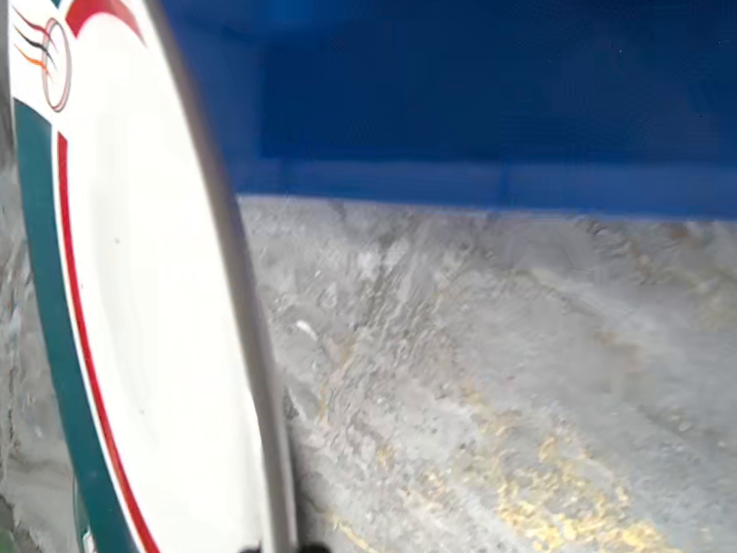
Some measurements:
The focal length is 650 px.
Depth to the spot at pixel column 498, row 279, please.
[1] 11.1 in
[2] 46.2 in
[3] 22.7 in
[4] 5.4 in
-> [1] 11.1 in
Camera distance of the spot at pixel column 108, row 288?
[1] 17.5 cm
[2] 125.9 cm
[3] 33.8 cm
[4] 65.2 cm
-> [1] 17.5 cm
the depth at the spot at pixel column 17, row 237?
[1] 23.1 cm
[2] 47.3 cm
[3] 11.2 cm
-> [2] 47.3 cm
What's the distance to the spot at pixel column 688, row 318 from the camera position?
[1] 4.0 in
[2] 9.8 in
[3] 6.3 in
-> [2] 9.8 in
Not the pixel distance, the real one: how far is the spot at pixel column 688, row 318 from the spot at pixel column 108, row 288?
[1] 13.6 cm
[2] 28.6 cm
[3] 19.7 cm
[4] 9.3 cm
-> [3] 19.7 cm
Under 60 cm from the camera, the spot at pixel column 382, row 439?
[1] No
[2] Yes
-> [2] Yes
